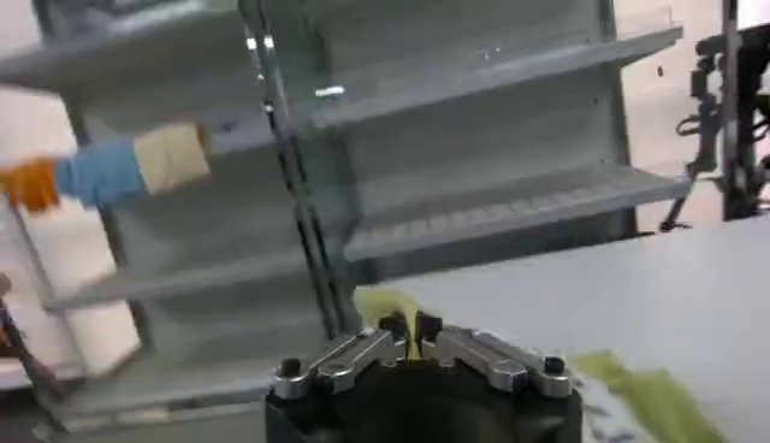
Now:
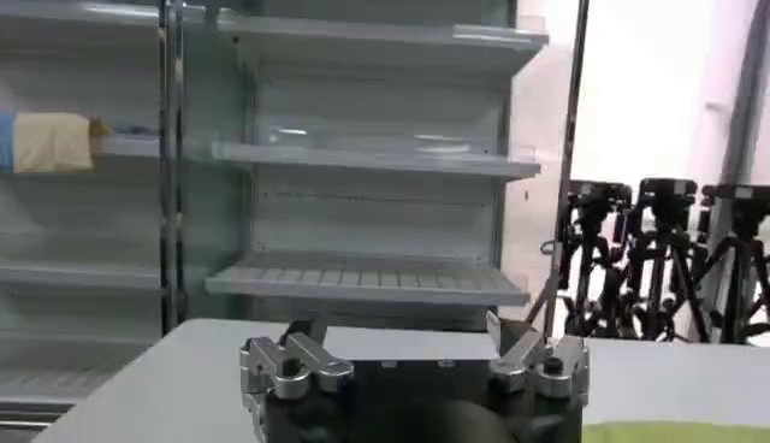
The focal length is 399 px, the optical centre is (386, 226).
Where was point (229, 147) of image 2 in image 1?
[328, 114]
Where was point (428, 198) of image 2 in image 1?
[532, 110]
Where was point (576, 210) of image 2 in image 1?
[715, 73]
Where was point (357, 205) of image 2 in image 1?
[458, 139]
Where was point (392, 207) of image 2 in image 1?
[495, 131]
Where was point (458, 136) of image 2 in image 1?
[551, 32]
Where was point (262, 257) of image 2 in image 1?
[378, 216]
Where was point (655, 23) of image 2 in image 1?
out of view
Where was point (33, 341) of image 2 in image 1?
[199, 340]
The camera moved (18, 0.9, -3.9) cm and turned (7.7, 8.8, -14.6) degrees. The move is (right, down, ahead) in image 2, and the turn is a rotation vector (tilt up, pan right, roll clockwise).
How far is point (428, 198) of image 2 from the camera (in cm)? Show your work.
Same point in image 1: (532, 110)
Lens distortion: small
Corrected for the turn = (532, 110) rotated by (-7.7, -8.8, 14.6) degrees = (480, 200)
Disparity in x = 480 - 428 = 52 px
Pixels from centre = 480 - 386 = 94 px
Depth = (focal length * move right - pixels from centre * move ahead) / disparity = (399 * 18 - 94 * (-3.9)) / 52 = (7182 - (-366.6)) / 52 = 7548.6 / 52 = 145.2 cm
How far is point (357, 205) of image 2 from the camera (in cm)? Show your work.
Same point in image 1: (458, 139)
Lens distortion: small
Corrected for the turn = (458, 139) rotated by (-7.7, -8.8, 14.6) degrees = (408, 207)
Disparity in x = 408 - 357 = 51 px
Pixels from centre = 408 - 386 = 22 px
Depth = (focal length * move right - pixels from centre * move ahead) / disparity = (399 * 18 - 22 * (-3.9)) / 51 = (7182 - (-85.8)) / 51 = 7267.8 / 51 = 142.5 cm
